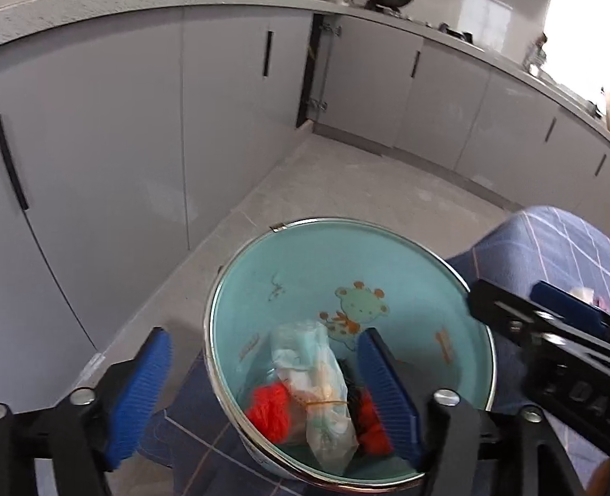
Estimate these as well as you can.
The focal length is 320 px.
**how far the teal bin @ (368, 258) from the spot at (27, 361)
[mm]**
598 millimetres.

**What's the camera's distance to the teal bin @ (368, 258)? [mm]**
314 millimetres.

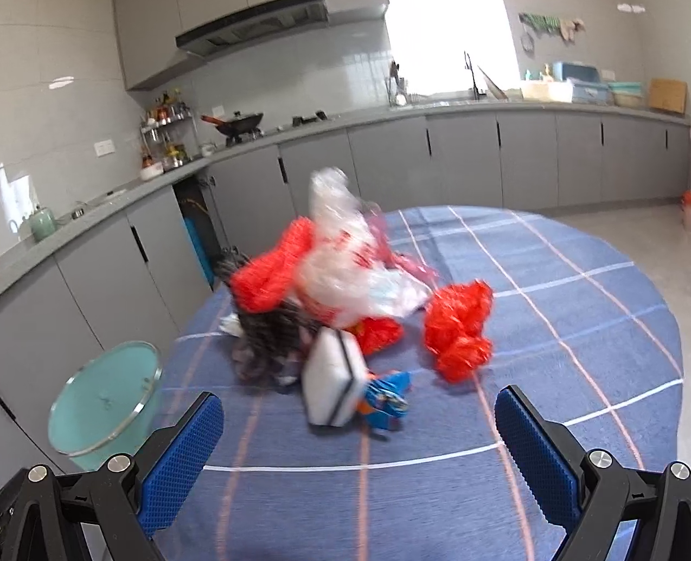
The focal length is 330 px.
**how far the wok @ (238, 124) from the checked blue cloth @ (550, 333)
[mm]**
2015 millimetres.

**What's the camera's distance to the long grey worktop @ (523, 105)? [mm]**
1554 millimetres.

